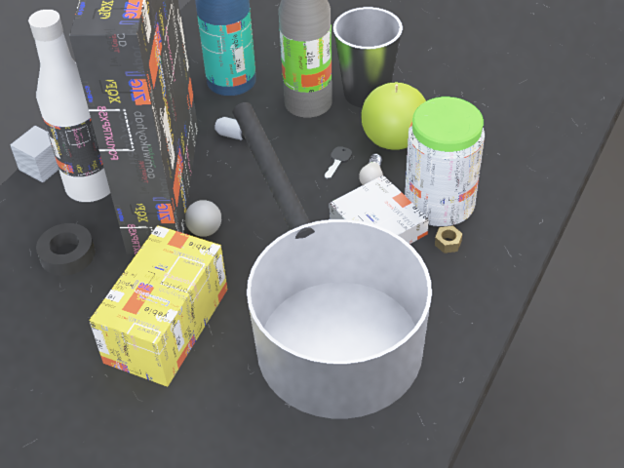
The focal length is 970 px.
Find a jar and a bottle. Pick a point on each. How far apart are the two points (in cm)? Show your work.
Jar: at (445, 159), depth ~ 98.4 cm
Bottle: at (66, 112), depth ~ 100.9 cm
Offset in the image plane ~ 39.5 cm
Depth offset = 100.9 - 98.4 = 2.5 cm
Straight-line distance = sqrt(offset in the image plane**2 + depth offset**2) = sqrt(39.5**2 + 2.5**2) = 39.6 cm
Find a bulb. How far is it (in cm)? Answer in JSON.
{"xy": [370, 170], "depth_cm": 109.1}
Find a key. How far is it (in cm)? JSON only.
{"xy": [339, 158], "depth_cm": 113.9}
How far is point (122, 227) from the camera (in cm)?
102.0
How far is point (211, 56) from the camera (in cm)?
118.7
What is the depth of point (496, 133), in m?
1.165
